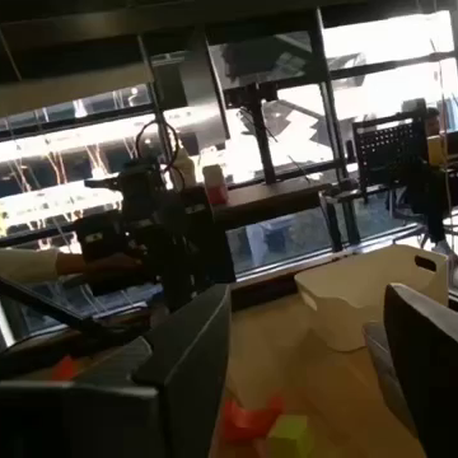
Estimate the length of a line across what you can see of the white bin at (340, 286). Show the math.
True span ≈ 19.9 cm
Edge pixels: (312, 316), (447, 272)
Apparent span = √((447 − 312)² + (316 − 272)²) = 142 px
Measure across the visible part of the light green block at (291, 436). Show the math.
True span ≈ 3.9 cm
Edge pixels: (269, 436), (311, 436)
Apparent span = 311 − 269 = 42 px
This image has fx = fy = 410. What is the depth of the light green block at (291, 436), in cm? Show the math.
Distance = focal length × true span / apparent span = 410 × 3.9 / 42 = 38.1 cm
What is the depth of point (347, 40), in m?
3.61
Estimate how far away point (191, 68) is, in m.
2.54
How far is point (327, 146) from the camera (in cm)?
366.6
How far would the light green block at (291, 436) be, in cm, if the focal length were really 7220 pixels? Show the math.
Distance = focal length × true span / apparent span = 7220 × 3.9 / 42 = 670.4 cm
